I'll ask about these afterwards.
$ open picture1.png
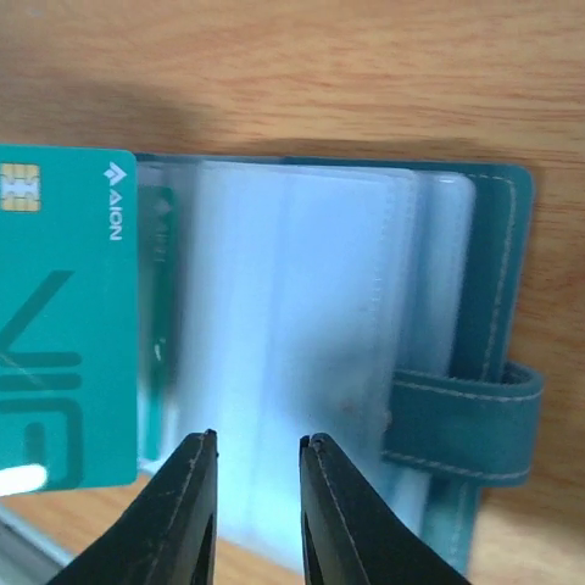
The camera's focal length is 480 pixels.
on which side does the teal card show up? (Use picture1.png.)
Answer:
left
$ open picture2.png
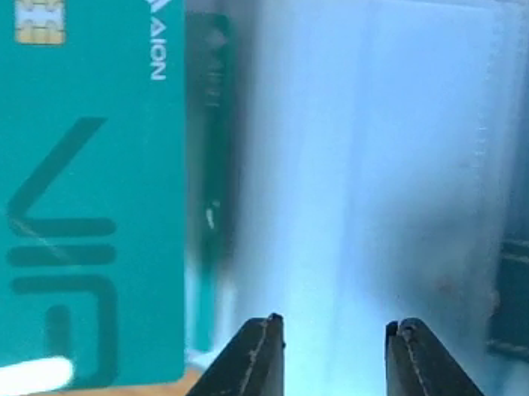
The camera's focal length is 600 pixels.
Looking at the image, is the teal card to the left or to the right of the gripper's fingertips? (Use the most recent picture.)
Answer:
left
